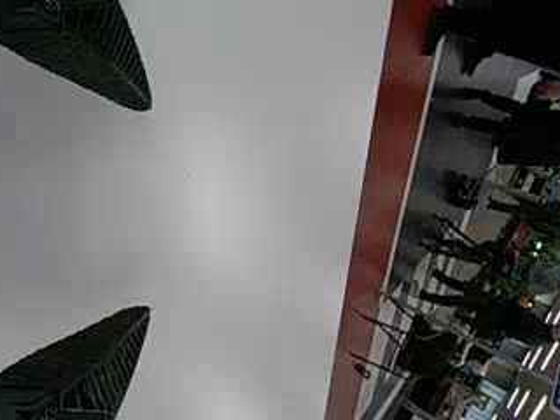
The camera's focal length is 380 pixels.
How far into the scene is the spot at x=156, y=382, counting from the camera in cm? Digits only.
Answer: 33.2
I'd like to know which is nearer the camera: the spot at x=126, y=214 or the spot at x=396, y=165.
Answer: spot at x=126, y=214
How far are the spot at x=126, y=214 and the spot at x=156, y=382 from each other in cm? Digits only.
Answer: 16.7
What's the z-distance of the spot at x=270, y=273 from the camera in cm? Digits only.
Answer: 41.0
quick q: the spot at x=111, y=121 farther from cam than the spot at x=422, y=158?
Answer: No.
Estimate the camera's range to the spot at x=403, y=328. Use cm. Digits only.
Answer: 421.3
